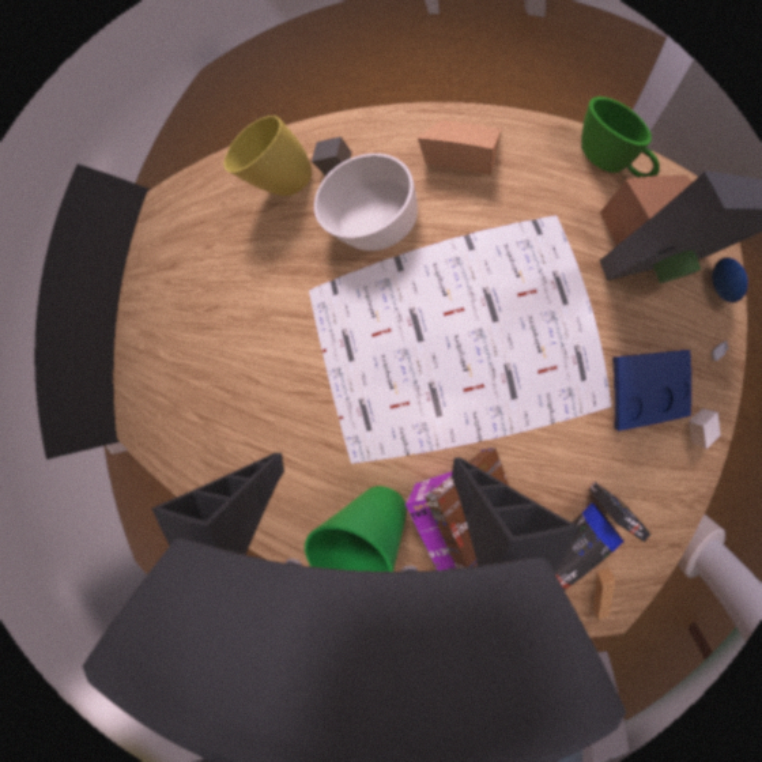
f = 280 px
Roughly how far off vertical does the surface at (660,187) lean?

90°

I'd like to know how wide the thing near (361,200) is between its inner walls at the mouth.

10.1 cm

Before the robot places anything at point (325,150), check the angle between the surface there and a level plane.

1°

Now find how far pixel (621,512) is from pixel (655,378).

14.3 cm

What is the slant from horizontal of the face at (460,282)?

0°

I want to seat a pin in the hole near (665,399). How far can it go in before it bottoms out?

0.6 cm

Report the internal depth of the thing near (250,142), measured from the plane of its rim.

9.7 cm

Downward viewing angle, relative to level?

72°

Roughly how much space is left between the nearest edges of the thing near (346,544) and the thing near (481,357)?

3.2 cm

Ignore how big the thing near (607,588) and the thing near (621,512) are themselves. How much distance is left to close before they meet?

10.0 cm

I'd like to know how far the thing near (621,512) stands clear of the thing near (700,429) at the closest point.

12.4 cm

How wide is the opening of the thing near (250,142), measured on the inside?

8.5 cm

